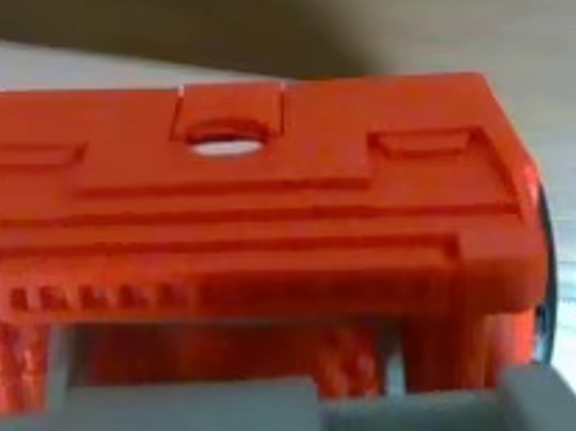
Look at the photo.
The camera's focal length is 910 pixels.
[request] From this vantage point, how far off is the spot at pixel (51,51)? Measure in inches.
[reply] 9.9 in.
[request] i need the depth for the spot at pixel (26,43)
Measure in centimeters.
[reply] 25.2 cm.
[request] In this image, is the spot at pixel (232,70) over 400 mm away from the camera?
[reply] No.
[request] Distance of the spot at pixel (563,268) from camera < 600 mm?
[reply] Yes.
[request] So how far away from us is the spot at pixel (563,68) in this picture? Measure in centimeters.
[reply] 25.2 cm.
